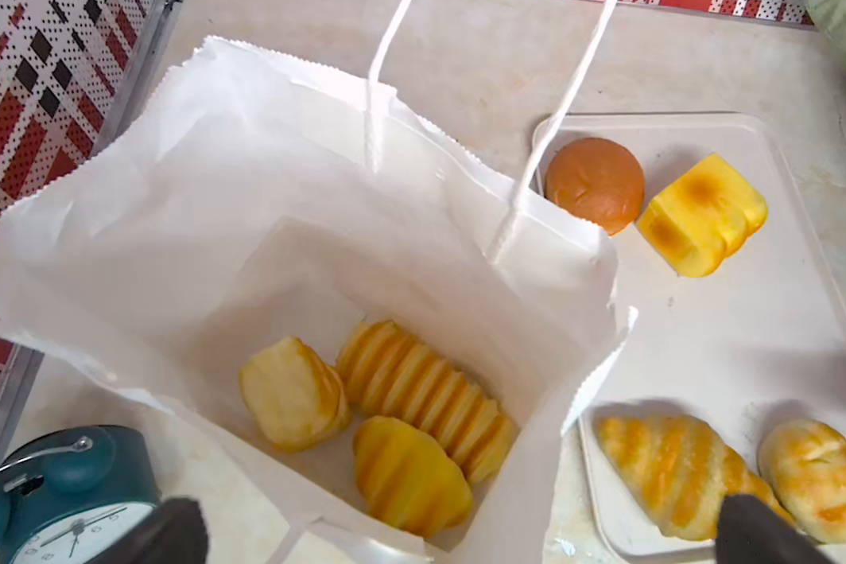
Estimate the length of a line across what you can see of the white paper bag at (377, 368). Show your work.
Real span ≈ 21.3 cm
Endpoints: (149, 103), (542, 559)
Apparent span = √((542 - 149)² + (559 - 103)²) = 602 px
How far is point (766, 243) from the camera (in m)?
0.527
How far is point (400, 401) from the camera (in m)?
0.395
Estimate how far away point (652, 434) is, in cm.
40.4
